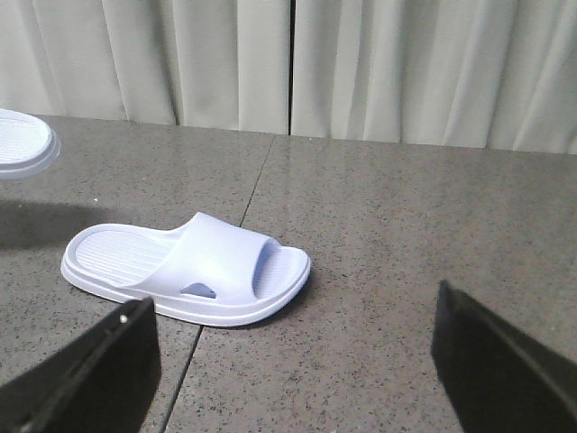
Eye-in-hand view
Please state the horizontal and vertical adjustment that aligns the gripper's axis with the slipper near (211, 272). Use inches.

left by 2.8 inches, down by 4.9 inches

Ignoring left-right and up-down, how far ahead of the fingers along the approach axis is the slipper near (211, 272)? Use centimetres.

about 25.1 centimetres

